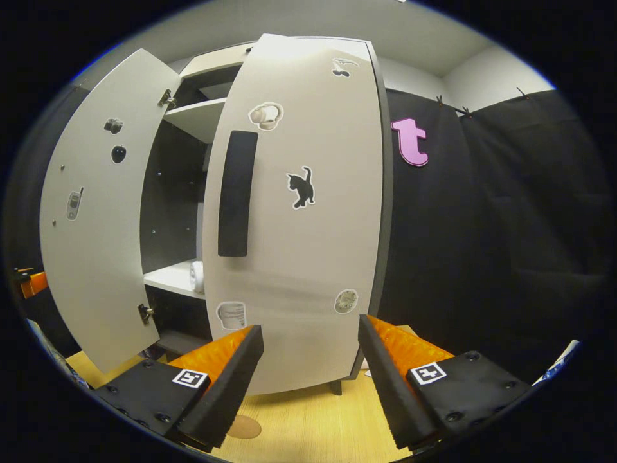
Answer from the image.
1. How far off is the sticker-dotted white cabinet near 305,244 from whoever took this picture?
28.3 centimeters from the camera.
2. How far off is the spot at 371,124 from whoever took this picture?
29.1 centimeters from the camera.
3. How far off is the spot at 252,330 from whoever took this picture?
13.0 centimeters from the camera.
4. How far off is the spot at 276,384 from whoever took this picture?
29.3 centimeters from the camera.
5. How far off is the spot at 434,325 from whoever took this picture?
78.2 centimeters from the camera.
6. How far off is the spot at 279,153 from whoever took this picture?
26.8 centimeters from the camera.
